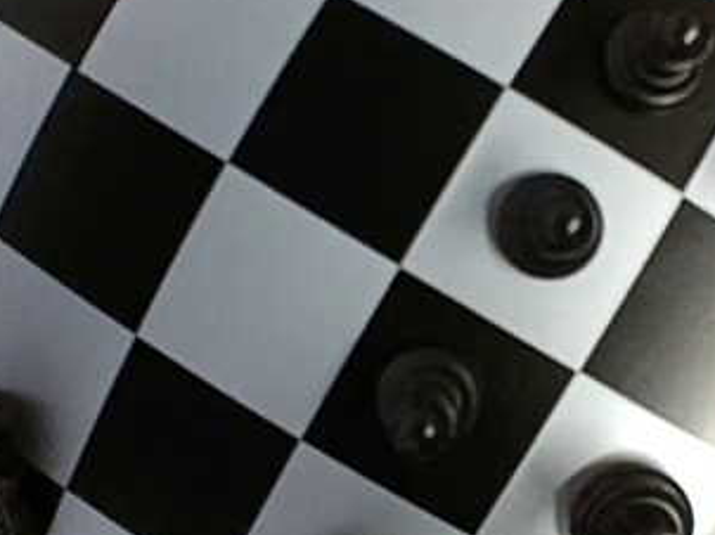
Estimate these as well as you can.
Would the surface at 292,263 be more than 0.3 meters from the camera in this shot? no
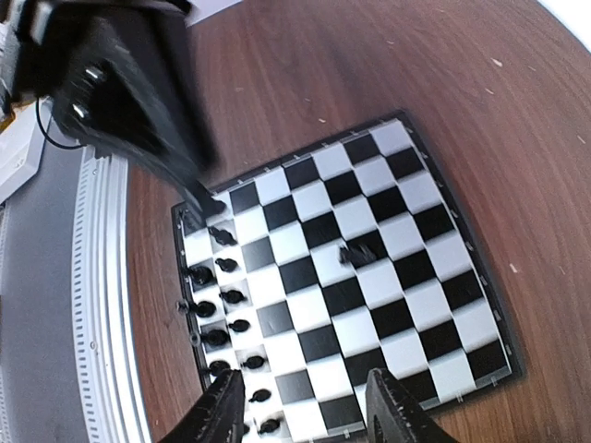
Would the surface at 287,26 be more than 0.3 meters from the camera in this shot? yes
